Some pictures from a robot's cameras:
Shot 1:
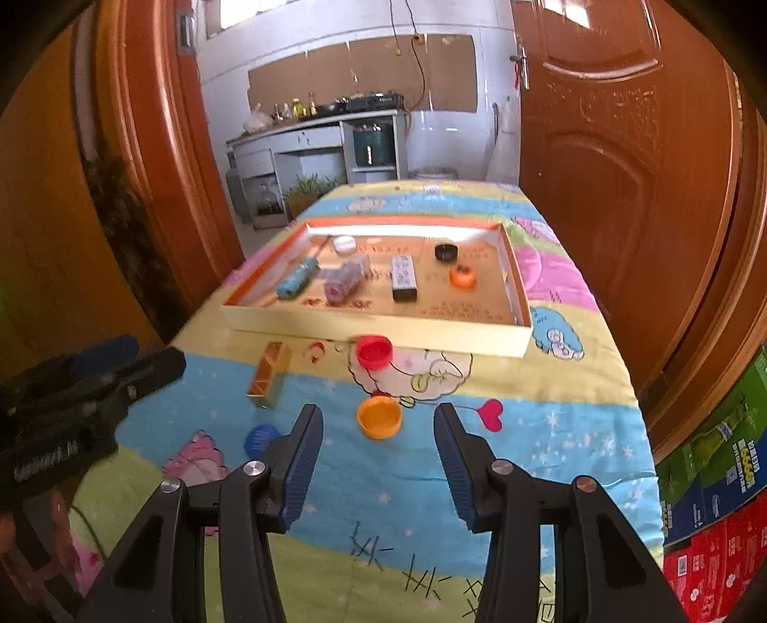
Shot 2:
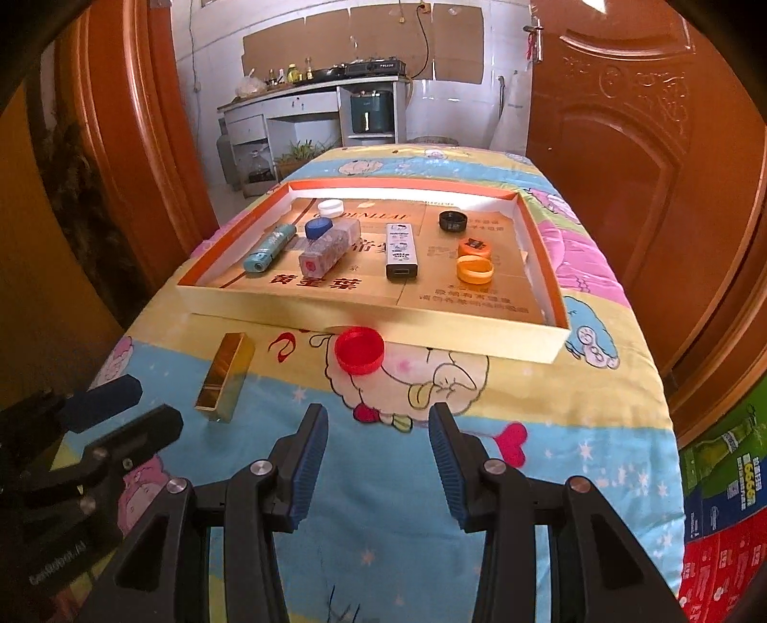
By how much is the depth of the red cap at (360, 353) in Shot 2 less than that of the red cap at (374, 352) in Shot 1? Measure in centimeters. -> 7 centimeters.
